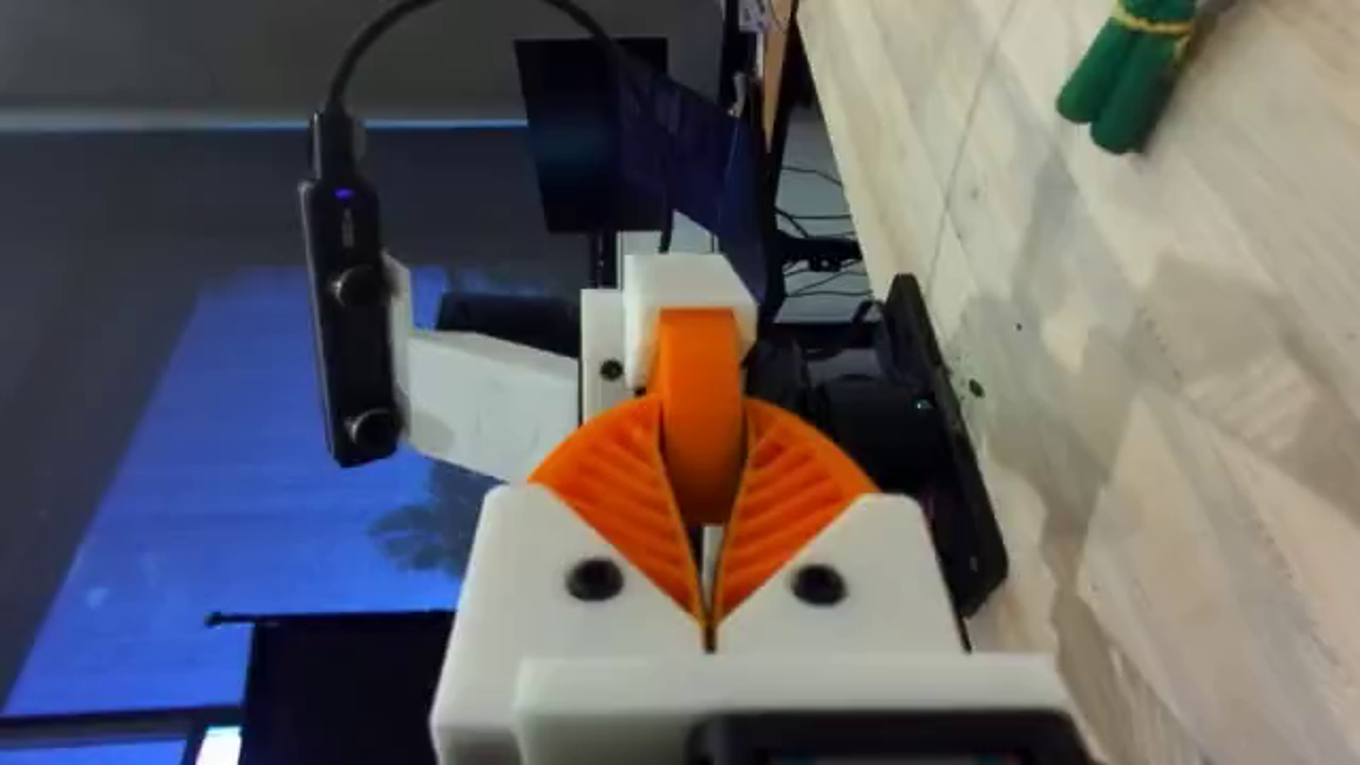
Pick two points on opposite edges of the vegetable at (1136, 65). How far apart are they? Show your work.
Real size ≈ 3.0 cm
Edge pixels: (1093, 40), (1172, 87)
Size in the image = sqrt((1172 - 1093)^2 + (87 - 40)^2) = 92 px
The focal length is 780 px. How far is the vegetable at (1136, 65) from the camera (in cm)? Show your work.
Distance = focal length * real size / size in the image = 780 * 3.0 / 92 = 25.4 cm
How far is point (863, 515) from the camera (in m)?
0.16
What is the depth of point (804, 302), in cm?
268.5
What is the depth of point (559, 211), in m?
2.31
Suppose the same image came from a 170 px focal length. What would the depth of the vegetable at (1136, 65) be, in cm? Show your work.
Distance = focal length * real size / size in the image = 170 * 3.0 / 92 = 5.5 cm
